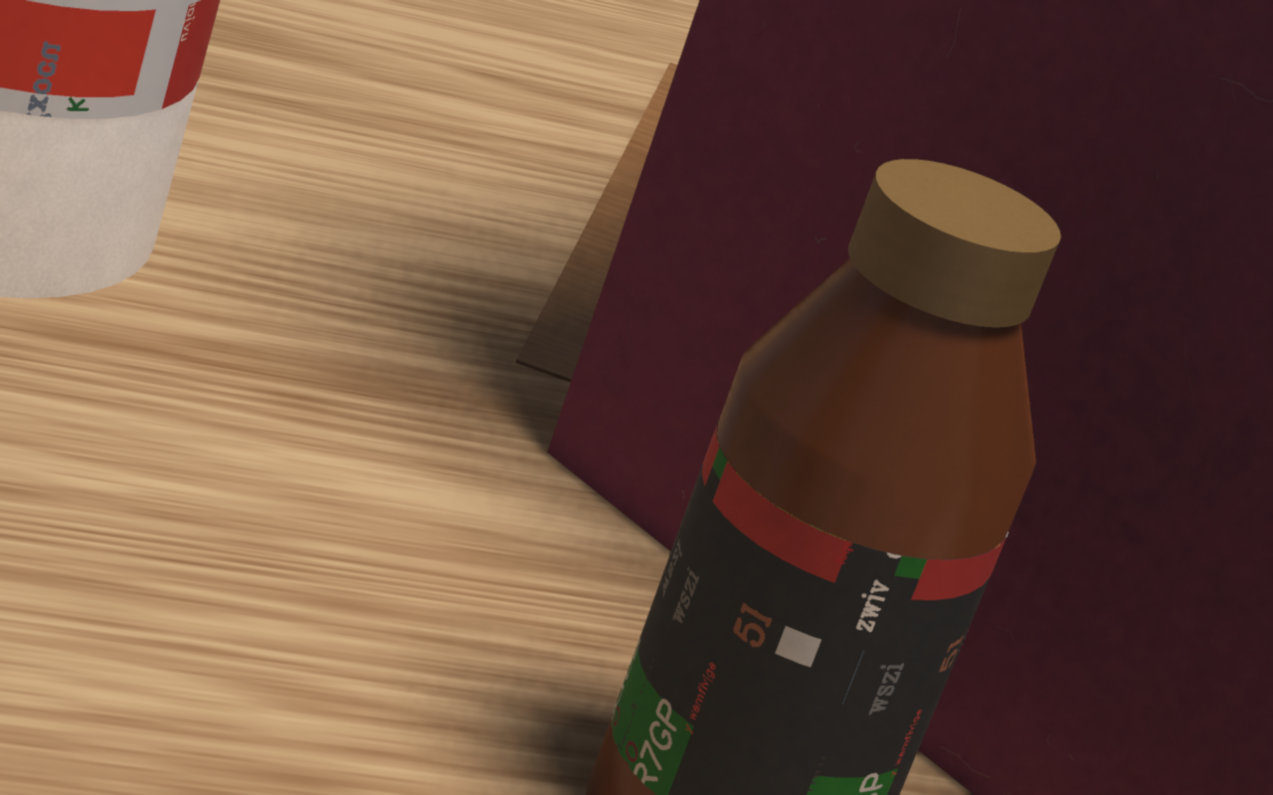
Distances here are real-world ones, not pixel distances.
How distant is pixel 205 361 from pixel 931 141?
15.8cm

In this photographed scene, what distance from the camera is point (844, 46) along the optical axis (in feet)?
1.88

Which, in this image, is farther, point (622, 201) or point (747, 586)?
point (622, 201)

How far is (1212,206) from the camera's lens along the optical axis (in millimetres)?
523

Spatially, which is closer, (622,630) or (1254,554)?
(1254,554)

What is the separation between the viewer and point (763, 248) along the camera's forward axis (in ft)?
1.95

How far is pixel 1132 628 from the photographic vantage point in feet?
1.79

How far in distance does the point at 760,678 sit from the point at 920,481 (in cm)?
4.3

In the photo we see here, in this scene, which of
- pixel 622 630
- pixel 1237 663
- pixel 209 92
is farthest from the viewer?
pixel 209 92

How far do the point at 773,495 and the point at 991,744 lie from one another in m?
0.10

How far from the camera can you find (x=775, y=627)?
1.622 feet

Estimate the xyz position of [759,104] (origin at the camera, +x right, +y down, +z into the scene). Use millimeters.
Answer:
(23, -54, 590)

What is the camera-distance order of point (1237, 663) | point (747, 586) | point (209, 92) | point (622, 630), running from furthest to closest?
1. point (209, 92)
2. point (622, 630)
3. point (1237, 663)
4. point (747, 586)

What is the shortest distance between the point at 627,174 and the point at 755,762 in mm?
302

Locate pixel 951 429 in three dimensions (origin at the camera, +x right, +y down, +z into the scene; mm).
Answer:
(48, 5, 482)

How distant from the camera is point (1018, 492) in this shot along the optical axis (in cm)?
49.5

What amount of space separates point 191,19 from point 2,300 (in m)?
0.07

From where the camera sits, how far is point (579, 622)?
1.921ft

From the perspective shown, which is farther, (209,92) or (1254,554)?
(209,92)

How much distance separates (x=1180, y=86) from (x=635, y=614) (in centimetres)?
14.6

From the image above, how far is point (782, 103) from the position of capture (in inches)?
23.06

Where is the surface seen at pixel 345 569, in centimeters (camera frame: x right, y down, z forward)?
(-5.3, 3.1, 57.6)

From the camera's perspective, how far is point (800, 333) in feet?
1.61
